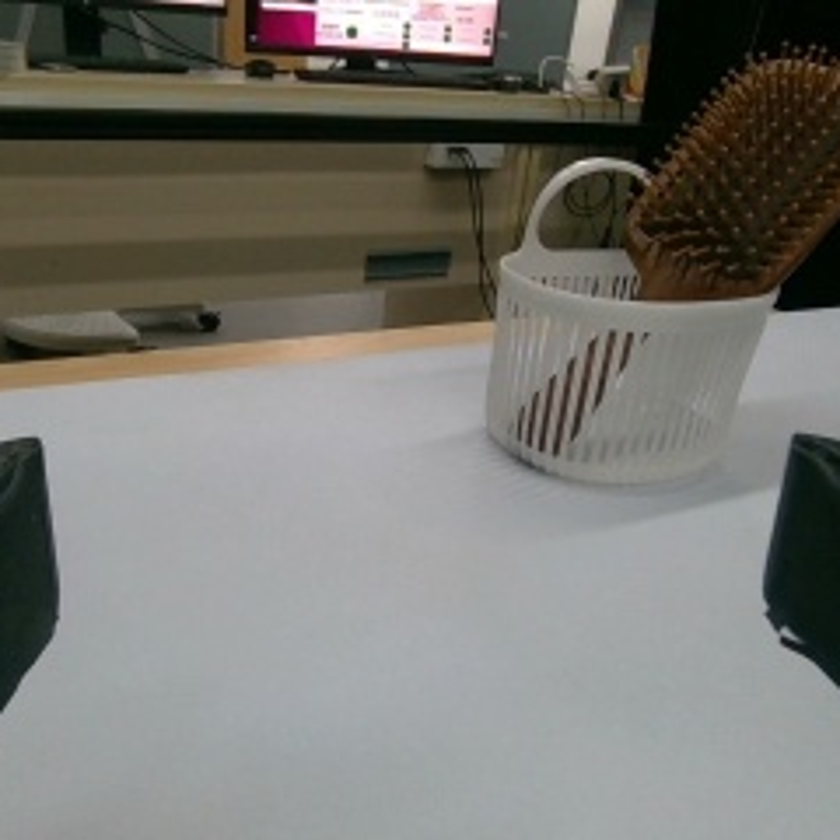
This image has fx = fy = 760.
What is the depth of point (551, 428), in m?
0.36
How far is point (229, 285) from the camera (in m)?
1.55
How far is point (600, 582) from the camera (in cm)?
29.9
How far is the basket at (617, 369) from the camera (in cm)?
35.5
